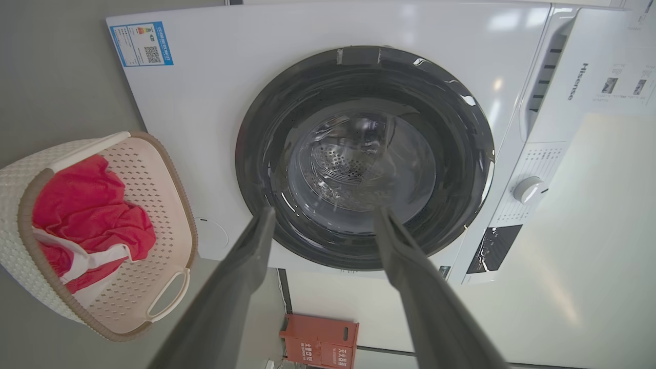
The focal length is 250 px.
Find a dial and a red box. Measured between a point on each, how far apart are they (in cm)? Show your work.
Dial: at (528, 189), depth ≈ 52.1 cm
Red box: at (320, 341), depth ≈ 177.1 cm
Gap in the image plane ≈ 114.6 cm
Depth gap = 177.1 - 52.1 = 125.0 cm
Straight-line distance = sqrt(gap in the image plane^2 + depth gap^2) = sqrt(114.6^2 + 125.0^2) = 169.6 cm
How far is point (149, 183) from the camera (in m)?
0.48
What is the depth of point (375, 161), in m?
0.55
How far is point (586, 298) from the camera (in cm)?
115.2
